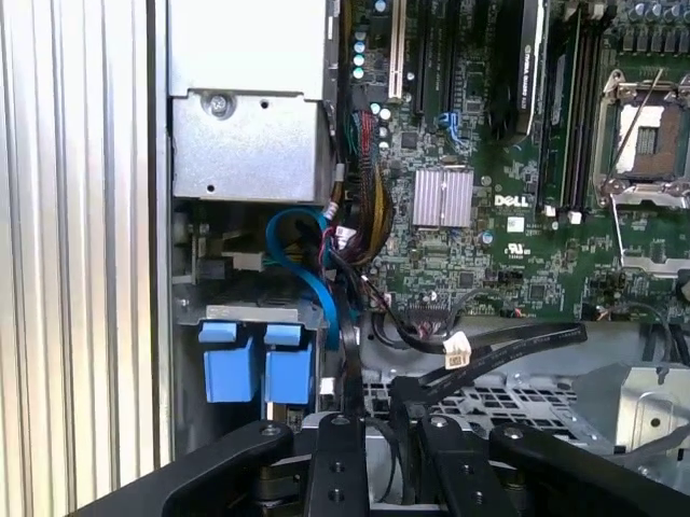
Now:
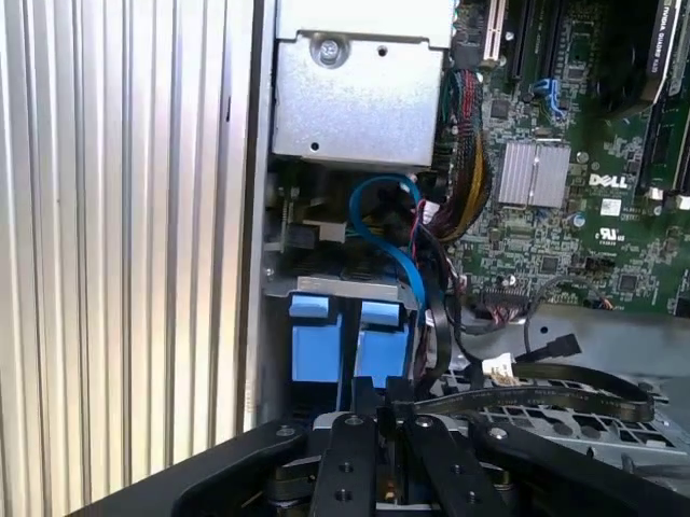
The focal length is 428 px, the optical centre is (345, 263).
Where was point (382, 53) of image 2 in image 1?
[264, 105]
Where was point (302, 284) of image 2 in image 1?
[211, 312]
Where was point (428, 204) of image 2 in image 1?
[344, 230]
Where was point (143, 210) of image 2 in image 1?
[81, 247]
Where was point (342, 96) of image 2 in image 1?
[231, 143]
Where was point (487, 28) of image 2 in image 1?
[390, 70]
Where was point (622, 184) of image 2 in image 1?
[523, 203]
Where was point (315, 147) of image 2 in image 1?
[211, 188]
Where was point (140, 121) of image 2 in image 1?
[75, 162]
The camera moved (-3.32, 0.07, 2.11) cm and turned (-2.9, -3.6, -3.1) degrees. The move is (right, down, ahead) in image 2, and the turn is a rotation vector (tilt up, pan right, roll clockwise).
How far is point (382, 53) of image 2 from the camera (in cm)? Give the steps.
Match in image 1: (264, 105)
Lens distortion: small
Corrected for the turn = (264, 105) rotated by (2.9, 3.6, 3.1) degrees = (300, 78)
Parallax in x = 300 - 382 = -82 px
Pixels from centre = 300 - 345 = -45 px
Depth = (focal length × move right - pixels from centre × move ahead) / parallax = (428 × (-3.32) - (-45) × 2.11) / (-82) = (-1420.96 - (-94.95)) / (-82) = -1326.01 / (-82) = 16.2 cm
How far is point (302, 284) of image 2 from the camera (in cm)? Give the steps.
Match in image 1: (211, 312)
Lens distortion: small
Corrected for the turn = (211, 312) rotated by (2.9, 3.6, 3.1) degrees = (239, 283)
Parallax in x = 239 - 302 = -63 px
Pixels from centre = 239 - 345 = -106 px
Depth = (focal length × move right - pixels from centre × move ahead) / parallax = (428 × (-3.32) - (-106) × 2.11) / (-63) = (-1420.96 - (-223.66)) / (-63) = -1197.3 / (-63) = 19.0 cm
